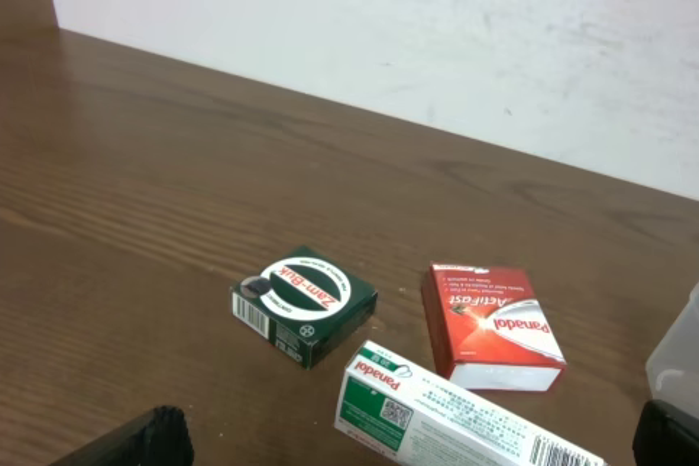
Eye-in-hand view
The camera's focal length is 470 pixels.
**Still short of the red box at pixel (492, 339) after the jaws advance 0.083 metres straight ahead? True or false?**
True.

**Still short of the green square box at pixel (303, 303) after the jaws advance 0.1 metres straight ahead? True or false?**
True.

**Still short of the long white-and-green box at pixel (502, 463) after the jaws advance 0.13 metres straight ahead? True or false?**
False.

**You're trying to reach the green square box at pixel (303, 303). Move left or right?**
left

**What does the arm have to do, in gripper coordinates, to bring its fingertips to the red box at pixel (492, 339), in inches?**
right 2, then down 4, then forward 6

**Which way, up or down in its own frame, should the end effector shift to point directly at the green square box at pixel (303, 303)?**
down

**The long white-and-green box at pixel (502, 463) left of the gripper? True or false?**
False.

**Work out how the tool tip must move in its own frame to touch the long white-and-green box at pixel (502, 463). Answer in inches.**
right 2, then down 4, then forward 3

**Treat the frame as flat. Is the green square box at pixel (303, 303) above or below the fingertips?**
Above.

